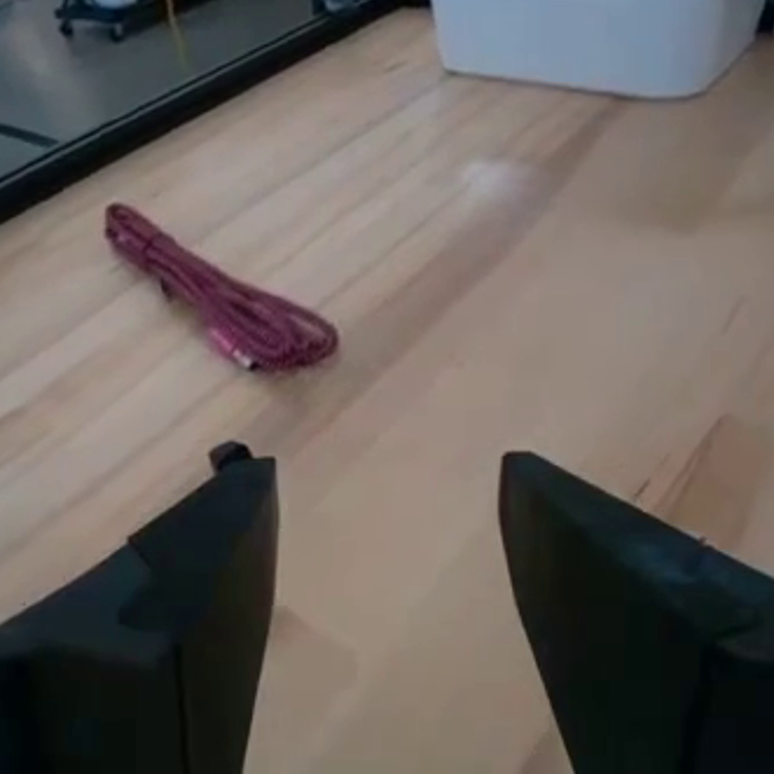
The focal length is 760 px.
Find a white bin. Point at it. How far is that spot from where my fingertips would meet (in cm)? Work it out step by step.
Where the fingertips would meet: pixel (400, 493), depth: about 11.0 cm
White bin: pixel (613, 12), depth: about 42.3 cm
Forward = object depth - fingertip depth = 42.3 - 11.0 = 31.3 cm
Right of the fingertips: about 15.0 cm
Down from the fingertips: about -21.5 cm
Straight-line distance = sqrt(forward^2 + right^2 + down^2) = sqrt(31.3^2 + 15.0^2 + (-21.5)^2) = 40.8 cm
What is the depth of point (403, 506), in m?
0.234
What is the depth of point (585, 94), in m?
0.464
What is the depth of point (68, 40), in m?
3.899
